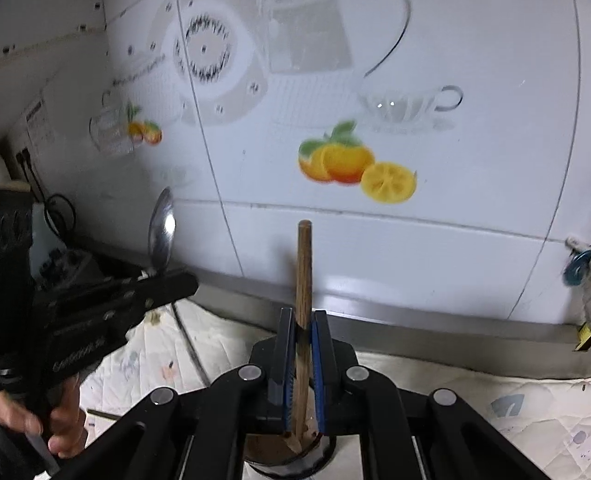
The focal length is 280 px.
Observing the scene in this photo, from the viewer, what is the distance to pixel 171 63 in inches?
8.53

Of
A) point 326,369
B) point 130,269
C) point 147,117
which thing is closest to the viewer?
point 326,369

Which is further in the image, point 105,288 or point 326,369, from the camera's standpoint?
point 105,288

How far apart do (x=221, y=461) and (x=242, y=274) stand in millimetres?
321

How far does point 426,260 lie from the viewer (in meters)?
0.245

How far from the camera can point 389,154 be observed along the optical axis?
20.2 cm

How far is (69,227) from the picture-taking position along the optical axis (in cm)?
49.3

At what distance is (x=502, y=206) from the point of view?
0.184 meters

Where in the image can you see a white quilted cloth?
(544, 403)

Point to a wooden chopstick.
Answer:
(304, 274)

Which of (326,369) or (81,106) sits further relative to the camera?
(81,106)

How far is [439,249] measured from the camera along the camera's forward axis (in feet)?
0.763

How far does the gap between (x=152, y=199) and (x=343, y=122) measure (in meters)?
0.275

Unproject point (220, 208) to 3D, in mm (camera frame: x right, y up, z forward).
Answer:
(-83, 35, 307)

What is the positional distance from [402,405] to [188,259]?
382 millimetres

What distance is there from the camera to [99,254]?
0.466 m

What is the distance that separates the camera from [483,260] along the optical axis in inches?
8.59

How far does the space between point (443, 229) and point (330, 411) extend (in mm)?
200

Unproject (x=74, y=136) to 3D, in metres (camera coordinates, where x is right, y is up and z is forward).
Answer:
(-0.370, 0.172, 0.341)
